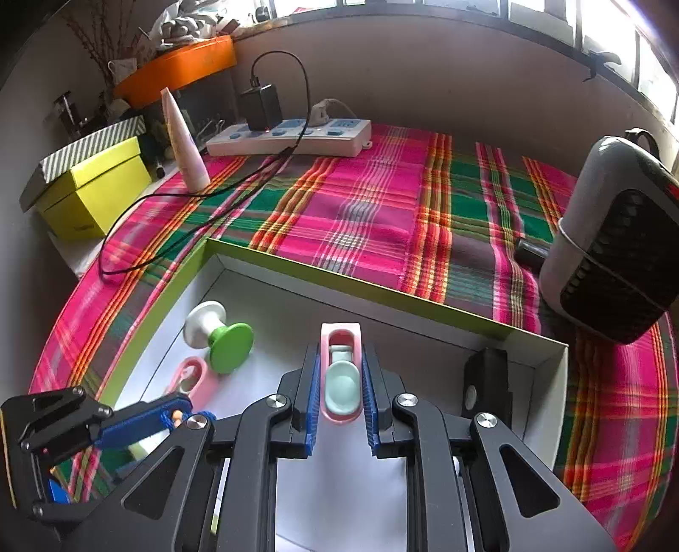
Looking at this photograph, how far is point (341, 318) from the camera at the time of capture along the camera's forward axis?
0.522 ft

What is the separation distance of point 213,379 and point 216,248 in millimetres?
93

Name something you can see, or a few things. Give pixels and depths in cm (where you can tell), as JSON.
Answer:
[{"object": "small black block", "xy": [486, 381], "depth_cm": 10.3}, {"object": "white-and-green spool", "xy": [218, 333], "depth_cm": 13.1}, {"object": "upright tube", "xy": [183, 144], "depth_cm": 23.4}, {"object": "grey-and-black fan", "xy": [615, 255]}, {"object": "power strip", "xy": [289, 136], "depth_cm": 29.5}, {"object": "yellow box", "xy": [93, 191]}]

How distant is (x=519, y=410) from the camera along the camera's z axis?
0.11m

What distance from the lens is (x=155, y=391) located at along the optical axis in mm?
140

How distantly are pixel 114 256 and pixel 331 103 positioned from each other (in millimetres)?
367

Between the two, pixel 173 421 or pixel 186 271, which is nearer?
pixel 173 421

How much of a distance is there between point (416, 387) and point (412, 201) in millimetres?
165

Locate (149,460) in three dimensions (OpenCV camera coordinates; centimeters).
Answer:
(-5.2, 4.9, 4.5)

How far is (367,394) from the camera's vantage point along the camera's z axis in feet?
0.29

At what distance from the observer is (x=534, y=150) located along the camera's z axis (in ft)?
1.00

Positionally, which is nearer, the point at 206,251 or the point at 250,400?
the point at 250,400

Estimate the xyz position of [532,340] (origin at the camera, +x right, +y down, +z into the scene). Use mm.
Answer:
(101, 29, 106)

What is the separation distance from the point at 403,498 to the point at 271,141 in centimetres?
38.2

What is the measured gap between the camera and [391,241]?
195 mm

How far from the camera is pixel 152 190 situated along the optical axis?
33.0cm

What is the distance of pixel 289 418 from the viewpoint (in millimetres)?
74

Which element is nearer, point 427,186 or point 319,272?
point 319,272
